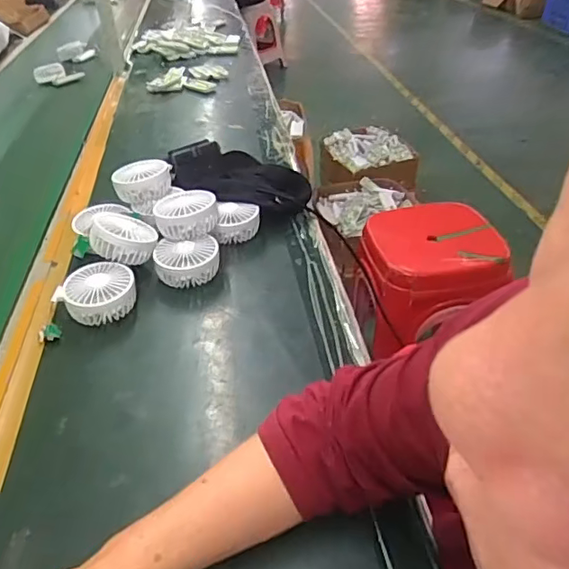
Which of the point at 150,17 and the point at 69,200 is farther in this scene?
the point at 150,17

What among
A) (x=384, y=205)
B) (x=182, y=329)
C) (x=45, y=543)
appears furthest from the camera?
(x=384, y=205)

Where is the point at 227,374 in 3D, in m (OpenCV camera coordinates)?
(-0.064, 0.099, 0.592)

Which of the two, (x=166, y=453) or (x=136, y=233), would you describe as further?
(x=136, y=233)

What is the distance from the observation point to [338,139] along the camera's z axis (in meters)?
1.963

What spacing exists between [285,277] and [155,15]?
1411 millimetres

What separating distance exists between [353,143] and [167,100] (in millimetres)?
875

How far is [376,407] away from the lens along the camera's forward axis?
39.0cm

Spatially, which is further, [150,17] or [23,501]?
[150,17]

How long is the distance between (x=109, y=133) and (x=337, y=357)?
751 millimetres

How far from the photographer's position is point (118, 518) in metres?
0.474

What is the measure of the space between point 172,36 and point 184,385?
4.340 ft

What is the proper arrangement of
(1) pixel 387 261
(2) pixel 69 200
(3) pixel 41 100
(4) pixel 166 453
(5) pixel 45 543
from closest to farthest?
(5) pixel 45 543 → (4) pixel 166 453 → (2) pixel 69 200 → (1) pixel 387 261 → (3) pixel 41 100

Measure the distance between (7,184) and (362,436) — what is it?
53.67 inches

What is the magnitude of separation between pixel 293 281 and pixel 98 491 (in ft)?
1.119

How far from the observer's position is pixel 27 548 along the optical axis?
448 mm

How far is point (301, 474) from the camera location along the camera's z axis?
43.2cm

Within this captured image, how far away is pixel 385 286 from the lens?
111.8cm

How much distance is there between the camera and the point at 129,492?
49.1 cm

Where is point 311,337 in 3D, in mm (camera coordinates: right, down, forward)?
(32, 61, 631)

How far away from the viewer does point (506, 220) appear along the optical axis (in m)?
2.166

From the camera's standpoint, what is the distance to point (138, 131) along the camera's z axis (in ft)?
3.658

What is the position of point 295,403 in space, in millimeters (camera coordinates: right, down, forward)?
(9, 99, 456)
